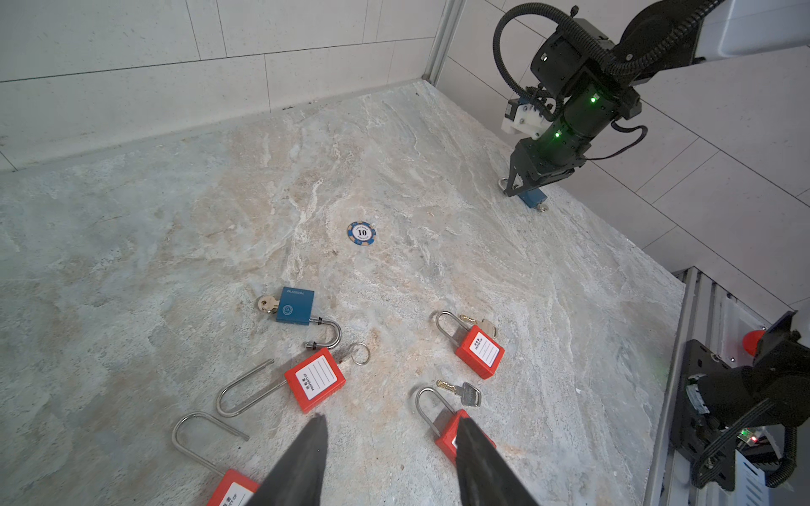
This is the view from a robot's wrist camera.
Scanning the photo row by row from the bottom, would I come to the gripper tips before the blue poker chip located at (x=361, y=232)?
Yes.
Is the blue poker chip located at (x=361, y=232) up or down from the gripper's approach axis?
You'd move down.
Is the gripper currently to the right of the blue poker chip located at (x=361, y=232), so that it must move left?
yes
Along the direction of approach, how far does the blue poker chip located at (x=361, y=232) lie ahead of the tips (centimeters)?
About 31.7cm along the axis.
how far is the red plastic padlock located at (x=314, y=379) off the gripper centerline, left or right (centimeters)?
It's 6.9cm left.
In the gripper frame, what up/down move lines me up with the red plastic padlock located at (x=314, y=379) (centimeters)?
It's 11.8cm down.
